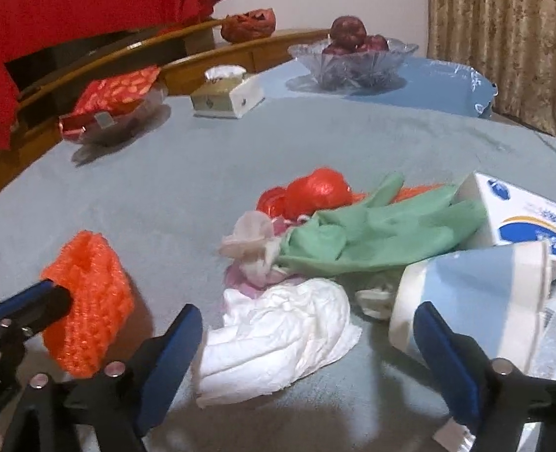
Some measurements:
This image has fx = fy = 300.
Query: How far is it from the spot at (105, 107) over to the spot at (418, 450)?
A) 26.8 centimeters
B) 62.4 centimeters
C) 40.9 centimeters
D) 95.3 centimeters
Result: B
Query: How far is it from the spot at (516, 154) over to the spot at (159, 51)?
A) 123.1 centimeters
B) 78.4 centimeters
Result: A
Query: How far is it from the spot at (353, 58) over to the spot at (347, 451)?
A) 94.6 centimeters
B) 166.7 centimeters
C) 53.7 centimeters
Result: C
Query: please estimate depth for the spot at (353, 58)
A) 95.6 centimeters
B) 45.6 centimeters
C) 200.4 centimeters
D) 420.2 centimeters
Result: B
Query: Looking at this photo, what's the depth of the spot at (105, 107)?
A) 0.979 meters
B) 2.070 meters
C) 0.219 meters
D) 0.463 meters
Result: D
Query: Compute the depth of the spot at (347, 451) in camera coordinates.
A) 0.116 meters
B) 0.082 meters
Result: A
